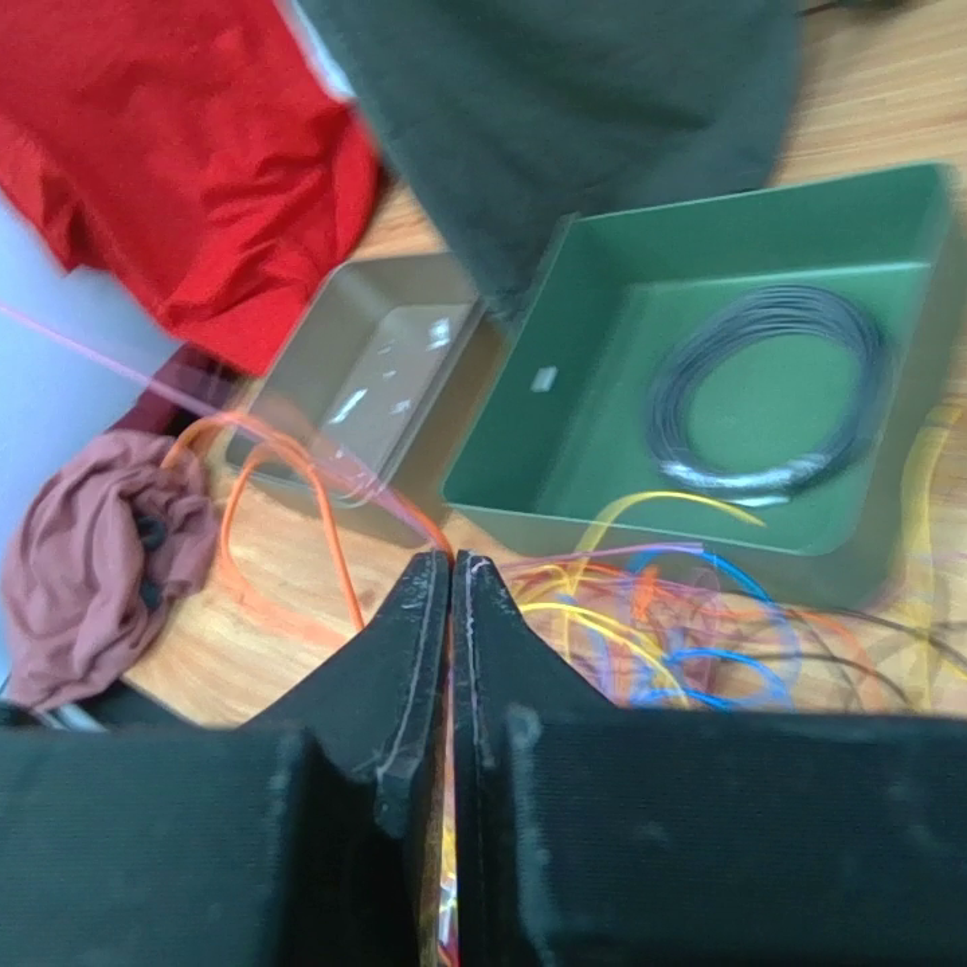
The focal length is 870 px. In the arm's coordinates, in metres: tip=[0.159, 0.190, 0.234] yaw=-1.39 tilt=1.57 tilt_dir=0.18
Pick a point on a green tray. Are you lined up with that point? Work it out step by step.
Green tray: pixel (866, 233)
Going straight down, the gripper lands at: (863, 879)
Offset right in the image ~ 0.088 m
Offset up in the image ~ 0.263 m
Image right, in the arm's axes = (cos(yaw), sin(yaw)) = (cos(-1.39), sin(-1.39)) = (0.180, -0.984)
Image up, in the arm's axes = (-sin(yaw), cos(yaw)) = (0.984, 0.180)
Move = offset right * image right + offset up * image up = 0.088 * (0.180, -0.984) + 0.263 * (0.984, 0.180) = (0.275, -0.039) m
Target = tip + move = (0.159, 0.190) + (0.275, -0.039) = (0.434, 0.151) m
Length of the move = sqrt(0.275**2 + (-0.039)**2) = 0.278 m
Lined up (within 0.02 m)? 0.278 >= 0.02, so no
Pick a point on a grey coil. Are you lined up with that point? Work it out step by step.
Grey coil: pixel (783, 310)
Going straight down, the gripper lands at: (863, 879)
Offset right in the image ~ 0.040 m, ignoring height (the point only appears left of the landing spot because of the viewpoint)
Offset up in the image ~ 0.259 m
Image right, in the arm's axes = (cos(yaw), sin(yaw)) = (cos(-1.39), sin(-1.39)) = (0.180, -0.984)
Image up, in the arm's axes = (-sin(yaw), cos(yaw)) = (0.984, 0.180)
Move = offset right * image right + offset up * image up = 0.040 * (0.180, -0.984) + 0.259 * (0.984, 0.180) = (0.262, 0.007) m
Target = tip + move = (0.159, 0.190) + (0.262, 0.007) = (0.421, 0.197) m
Length of the move = sqrt(0.262**2 + 0.007**2) = 0.262 m
Lined up (within 0.02 m)? 0.262 >= 0.02, so no
